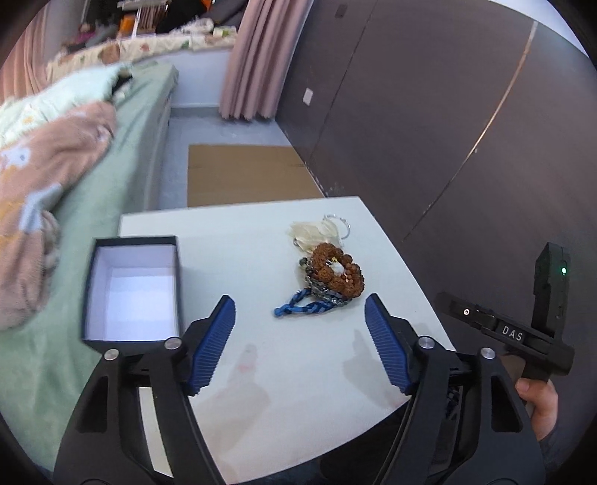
**Question:** Depth estimate for the point at (375, 378), please.
[1] 24 cm
[2] 12 cm
[3] 6 cm
[4] 3 cm
**Answer:** [1]

**Question:** Depth estimate for the point at (133, 277), please.
[1] 14 cm
[2] 23 cm
**Answer:** [2]

**Question:** Depth estimate for the point at (286, 336), please.
[1] 45 cm
[2] 25 cm
**Answer:** [2]

**Question:** Depth estimate for the point at (336, 191), please.
[1] 181 cm
[2] 112 cm
**Answer:** [2]

**Question:** Depth estimate for the point at (228, 153), please.
[1] 70 cm
[2] 215 cm
[3] 123 cm
[4] 376 cm
**Answer:** [3]

**Question:** Depth estimate for the point at (201, 135), please.
[1] 280 cm
[2] 130 cm
[3] 60 cm
[4] 604 cm
**Answer:** [2]

**Question:** Depth to the point at (399, 290), please.
[1] 34 cm
[2] 63 cm
**Answer:** [1]

**Question:** Estimate the real-world distance between the point at (336, 191) and the point at (201, 135).
[1] 43 cm
[2] 64 cm
[3] 95 cm
**Answer:** [3]

